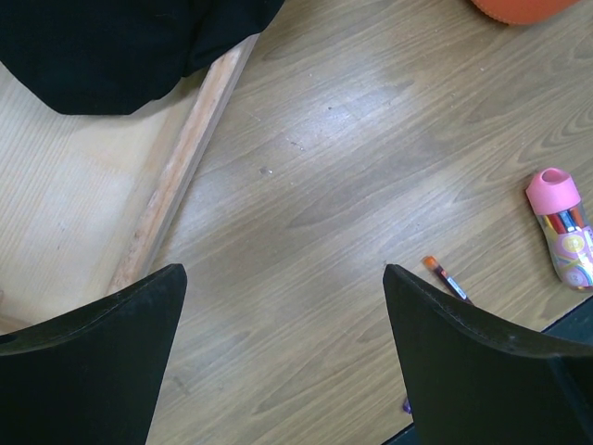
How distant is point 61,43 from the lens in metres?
0.235

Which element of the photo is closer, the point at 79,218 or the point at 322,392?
the point at 79,218

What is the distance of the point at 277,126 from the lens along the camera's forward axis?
0.341m

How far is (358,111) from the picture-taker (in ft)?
1.166

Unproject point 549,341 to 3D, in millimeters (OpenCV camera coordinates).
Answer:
(51, 23, 73)

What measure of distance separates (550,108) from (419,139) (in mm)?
166

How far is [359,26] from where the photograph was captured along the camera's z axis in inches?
13.89

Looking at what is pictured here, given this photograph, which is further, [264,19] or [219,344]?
[219,344]

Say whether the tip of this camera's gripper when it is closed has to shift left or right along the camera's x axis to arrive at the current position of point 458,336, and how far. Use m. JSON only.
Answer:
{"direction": "right", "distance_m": 0.043}

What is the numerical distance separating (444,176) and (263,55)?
8.55 inches

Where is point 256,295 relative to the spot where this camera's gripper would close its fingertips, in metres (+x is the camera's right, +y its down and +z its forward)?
(-0.034, 0.046, 0.194)

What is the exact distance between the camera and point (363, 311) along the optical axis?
0.365 m

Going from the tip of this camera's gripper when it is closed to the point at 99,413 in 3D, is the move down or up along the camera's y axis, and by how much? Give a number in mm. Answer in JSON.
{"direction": "down", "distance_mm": 26}

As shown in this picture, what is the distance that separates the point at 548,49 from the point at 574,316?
0.305 meters

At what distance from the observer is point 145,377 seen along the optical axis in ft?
0.367

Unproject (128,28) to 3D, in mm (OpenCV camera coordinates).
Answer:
(-113, -131, 237)

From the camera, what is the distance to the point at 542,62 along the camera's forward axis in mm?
395

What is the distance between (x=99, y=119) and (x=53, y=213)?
0.089m

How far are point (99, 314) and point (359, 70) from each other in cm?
33.5

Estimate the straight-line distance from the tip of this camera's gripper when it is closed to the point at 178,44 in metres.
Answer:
0.201

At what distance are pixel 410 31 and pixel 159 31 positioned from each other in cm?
24.8

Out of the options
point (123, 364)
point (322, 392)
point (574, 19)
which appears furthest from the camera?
point (574, 19)

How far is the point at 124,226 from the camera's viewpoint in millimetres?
313

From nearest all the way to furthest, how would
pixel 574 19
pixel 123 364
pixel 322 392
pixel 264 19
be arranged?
pixel 123 364 → pixel 264 19 → pixel 322 392 → pixel 574 19

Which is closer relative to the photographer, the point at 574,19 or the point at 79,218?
the point at 79,218

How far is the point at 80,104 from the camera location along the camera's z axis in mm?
269

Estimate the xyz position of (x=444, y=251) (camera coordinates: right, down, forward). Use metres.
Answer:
(0.153, 0.026, 0.380)
